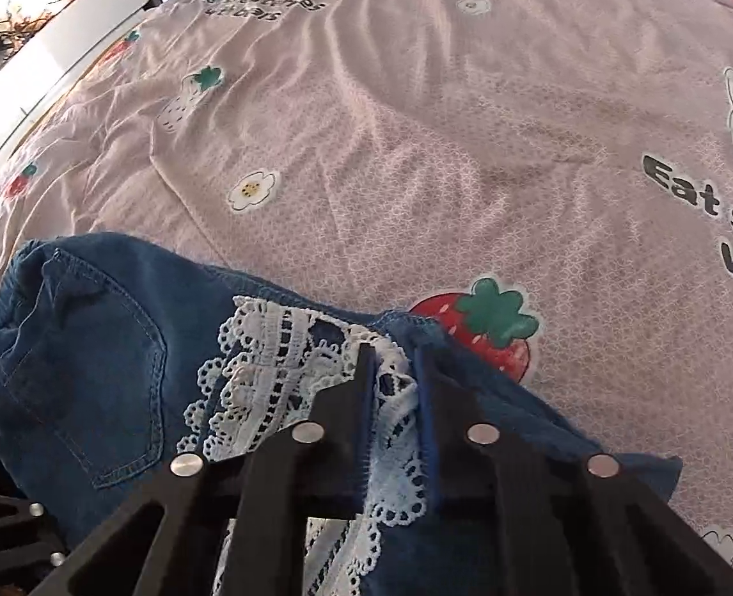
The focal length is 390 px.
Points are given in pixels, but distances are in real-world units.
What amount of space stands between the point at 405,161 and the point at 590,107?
0.12 metres

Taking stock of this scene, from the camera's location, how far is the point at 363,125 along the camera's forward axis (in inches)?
8.81

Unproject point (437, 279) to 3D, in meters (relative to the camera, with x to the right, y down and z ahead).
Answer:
(0.032, -0.008, 0.176)

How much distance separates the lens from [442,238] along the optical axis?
0.18 meters

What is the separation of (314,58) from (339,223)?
6.39 inches

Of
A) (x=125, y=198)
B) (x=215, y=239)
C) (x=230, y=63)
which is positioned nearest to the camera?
(x=215, y=239)

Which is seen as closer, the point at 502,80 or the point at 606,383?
the point at 606,383

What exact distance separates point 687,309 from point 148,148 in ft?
1.24

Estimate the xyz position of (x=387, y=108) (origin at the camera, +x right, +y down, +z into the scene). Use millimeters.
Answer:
(12, -116, 221)

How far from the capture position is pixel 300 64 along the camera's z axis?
266 millimetres

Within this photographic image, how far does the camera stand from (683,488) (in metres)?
0.11

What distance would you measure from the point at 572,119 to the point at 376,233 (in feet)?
0.44

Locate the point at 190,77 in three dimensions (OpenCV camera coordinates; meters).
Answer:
(-0.165, -0.194, 0.291)

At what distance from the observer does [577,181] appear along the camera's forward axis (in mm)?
174

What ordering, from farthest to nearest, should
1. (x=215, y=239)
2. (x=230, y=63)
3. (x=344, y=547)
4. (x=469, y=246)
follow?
(x=230, y=63)
(x=215, y=239)
(x=469, y=246)
(x=344, y=547)

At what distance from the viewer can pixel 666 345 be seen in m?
0.13

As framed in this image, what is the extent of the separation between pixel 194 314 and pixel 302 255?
0.07 meters

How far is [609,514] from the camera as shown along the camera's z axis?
0.172 feet

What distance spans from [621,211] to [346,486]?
0.18 metres

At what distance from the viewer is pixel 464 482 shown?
0.07m

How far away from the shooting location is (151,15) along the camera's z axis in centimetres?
41.8

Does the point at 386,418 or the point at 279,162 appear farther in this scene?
the point at 279,162

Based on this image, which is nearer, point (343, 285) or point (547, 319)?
point (547, 319)
